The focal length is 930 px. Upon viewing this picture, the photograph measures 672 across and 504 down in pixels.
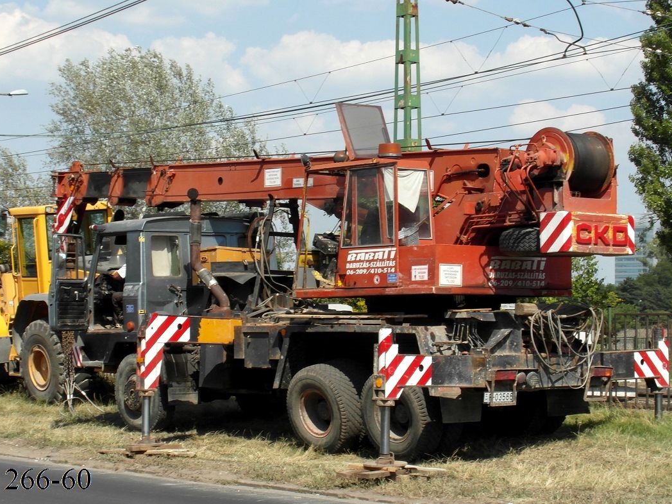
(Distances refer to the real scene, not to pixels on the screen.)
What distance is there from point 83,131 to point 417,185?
90.7 ft

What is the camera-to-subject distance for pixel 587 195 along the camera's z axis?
34.9 ft

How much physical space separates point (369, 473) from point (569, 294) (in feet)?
13.2

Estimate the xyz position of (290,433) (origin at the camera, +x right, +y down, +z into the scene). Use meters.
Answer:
(-0.62, 2.51, 12.84)

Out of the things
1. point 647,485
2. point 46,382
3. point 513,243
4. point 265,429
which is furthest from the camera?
point 46,382

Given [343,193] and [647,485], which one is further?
[343,193]

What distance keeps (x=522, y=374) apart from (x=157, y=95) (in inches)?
1123

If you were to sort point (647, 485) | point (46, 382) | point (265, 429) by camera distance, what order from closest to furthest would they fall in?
point (647, 485)
point (265, 429)
point (46, 382)

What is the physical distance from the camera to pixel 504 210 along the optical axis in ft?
35.1

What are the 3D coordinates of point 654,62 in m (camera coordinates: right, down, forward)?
(9.87, -5.88, 28.80)

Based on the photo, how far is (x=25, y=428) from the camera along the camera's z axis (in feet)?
43.8

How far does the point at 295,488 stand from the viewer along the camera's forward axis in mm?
8971

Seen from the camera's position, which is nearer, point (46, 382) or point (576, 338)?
point (576, 338)

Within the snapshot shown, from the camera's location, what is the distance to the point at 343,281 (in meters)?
11.3

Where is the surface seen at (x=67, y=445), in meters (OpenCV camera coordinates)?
(-3.42, 2.46, 11.85)

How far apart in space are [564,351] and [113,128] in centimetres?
2789

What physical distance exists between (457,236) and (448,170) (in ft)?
3.03

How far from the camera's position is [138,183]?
1546 centimetres

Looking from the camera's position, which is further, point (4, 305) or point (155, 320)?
point (4, 305)

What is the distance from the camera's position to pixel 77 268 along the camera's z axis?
15.5 metres

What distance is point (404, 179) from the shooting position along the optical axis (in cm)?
1090

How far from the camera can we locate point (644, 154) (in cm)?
2942

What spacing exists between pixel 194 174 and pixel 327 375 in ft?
16.7
